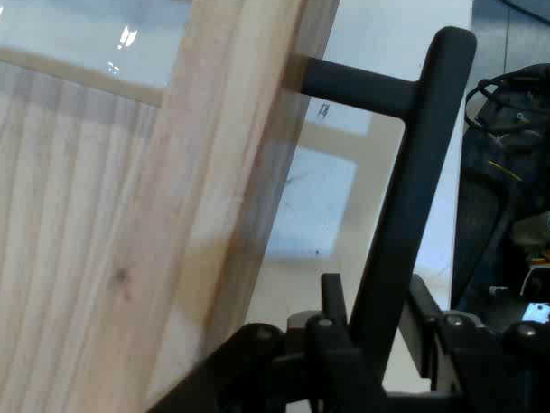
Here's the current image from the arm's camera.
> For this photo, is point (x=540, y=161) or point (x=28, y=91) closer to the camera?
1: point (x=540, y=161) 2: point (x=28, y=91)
2: point (x=28, y=91)
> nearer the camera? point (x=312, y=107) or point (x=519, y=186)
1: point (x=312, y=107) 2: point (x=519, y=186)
1: point (x=312, y=107)
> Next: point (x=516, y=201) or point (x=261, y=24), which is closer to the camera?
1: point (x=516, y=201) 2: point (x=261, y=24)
2: point (x=261, y=24)
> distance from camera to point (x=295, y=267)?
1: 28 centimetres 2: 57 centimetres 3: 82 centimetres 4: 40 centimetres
1: 28 centimetres
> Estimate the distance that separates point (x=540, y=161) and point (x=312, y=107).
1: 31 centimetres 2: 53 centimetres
2: 53 centimetres
